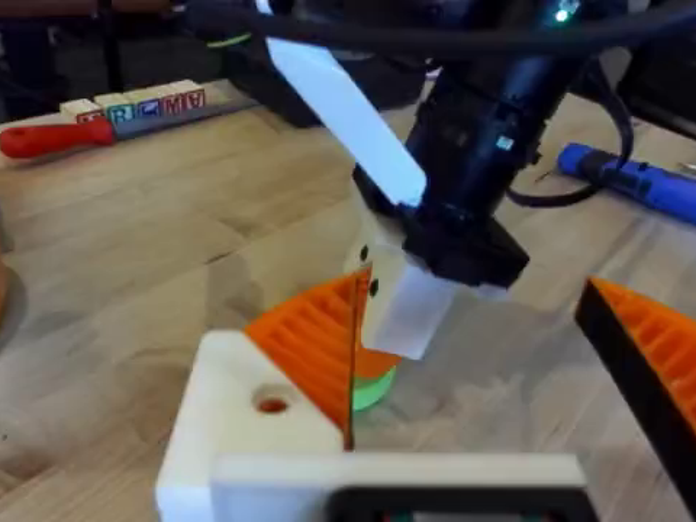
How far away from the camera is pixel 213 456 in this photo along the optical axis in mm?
96

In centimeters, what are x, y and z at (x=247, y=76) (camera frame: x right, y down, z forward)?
(-13.0, -23.9, 68.3)

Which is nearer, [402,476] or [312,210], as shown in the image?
[402,476]

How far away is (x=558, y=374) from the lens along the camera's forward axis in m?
0.388

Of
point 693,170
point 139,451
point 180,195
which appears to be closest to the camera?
point 139,451

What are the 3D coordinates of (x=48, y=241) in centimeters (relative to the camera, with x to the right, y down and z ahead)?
(-24.0, -1.6, 42.0)

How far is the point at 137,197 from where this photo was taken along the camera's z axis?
484 mm

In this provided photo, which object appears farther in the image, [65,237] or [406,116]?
[406,116]

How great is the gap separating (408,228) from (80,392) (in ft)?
0.734

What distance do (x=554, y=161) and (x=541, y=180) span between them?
0.213ft

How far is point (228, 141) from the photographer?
0.596m

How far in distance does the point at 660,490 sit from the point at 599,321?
0.767 feet

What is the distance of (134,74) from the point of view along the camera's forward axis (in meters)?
2.654

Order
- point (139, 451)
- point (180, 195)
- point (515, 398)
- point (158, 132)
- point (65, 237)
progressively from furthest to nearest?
point (158, 132)
point (180, 195)
point (65, 237)
point (515, 398)
point (139, 451)

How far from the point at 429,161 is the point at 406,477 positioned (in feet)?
0.608

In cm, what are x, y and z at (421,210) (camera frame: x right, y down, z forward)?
(3.5, -2.4, 25.1)

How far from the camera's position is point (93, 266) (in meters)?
0.406

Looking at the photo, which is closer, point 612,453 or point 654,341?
point 654,341

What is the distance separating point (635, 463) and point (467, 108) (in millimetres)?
255

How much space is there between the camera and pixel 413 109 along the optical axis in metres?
0.751

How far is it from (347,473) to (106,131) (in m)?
0.540

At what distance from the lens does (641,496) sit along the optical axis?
0.319 meters

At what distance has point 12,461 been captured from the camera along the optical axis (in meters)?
0.277
